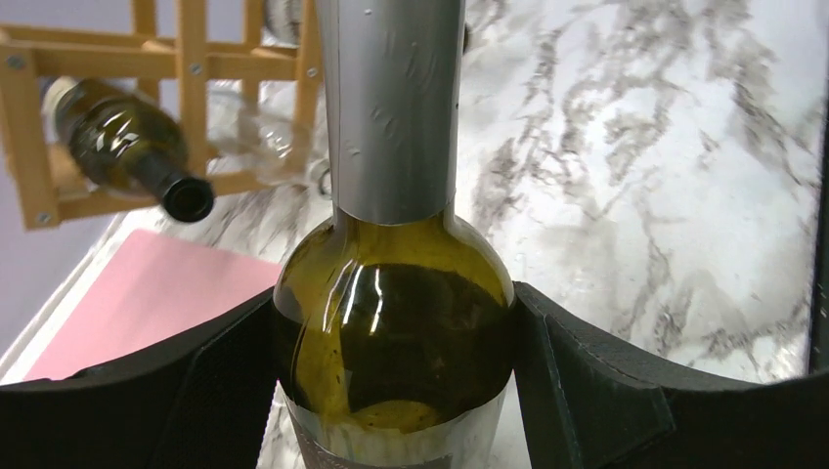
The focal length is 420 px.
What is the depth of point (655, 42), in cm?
36.2
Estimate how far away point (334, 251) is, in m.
0.103
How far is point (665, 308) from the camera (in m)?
0.256
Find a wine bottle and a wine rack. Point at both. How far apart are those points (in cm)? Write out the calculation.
Wine bottle: at (122, 139), depth ≈ 28.2 cm
Wine rack: at (41, 51), depth ≈ 26.8 cm
Difference in the image plane ≈ 6.7 cm
Depth difference = 28.2 − 26.8 = 1.4 cm
Distance = √(difference in the image plane² + depth difference²) = √(6.7² + 1.4²) = 6.8 cm
